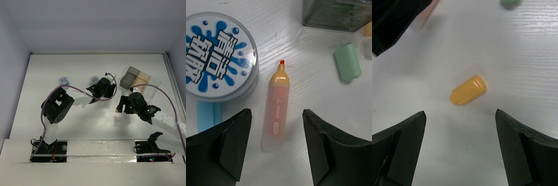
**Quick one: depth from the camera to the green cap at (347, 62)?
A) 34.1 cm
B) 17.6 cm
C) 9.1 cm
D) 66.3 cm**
B

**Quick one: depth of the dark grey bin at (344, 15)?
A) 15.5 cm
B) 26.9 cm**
A

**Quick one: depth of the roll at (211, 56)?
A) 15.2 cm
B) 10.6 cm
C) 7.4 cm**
B

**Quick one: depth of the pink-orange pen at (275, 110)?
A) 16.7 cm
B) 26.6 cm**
A

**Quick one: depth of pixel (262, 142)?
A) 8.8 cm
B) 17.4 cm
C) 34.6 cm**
B

